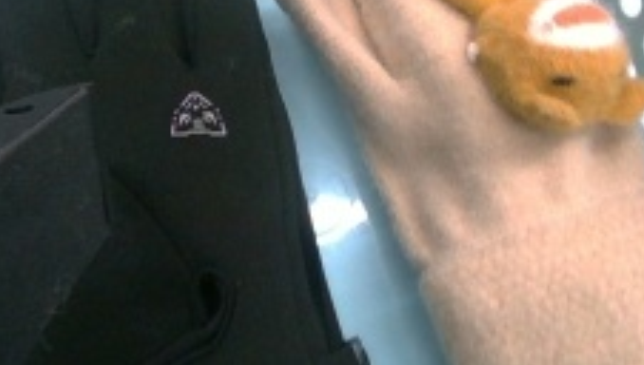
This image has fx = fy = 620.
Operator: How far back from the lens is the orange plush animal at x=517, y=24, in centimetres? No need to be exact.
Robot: roughly 15 cm
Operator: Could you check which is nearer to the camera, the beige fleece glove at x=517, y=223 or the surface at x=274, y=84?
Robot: the beige fleece glove at x=517, y=223
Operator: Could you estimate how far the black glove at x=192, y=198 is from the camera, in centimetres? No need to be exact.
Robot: roughly 16 cm
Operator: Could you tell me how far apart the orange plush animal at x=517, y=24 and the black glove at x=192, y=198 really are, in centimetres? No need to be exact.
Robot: roughly 9 cm
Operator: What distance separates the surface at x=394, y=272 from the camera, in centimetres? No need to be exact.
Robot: roughly 19 cm
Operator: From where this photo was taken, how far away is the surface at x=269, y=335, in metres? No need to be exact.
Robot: roughly 0.15 m
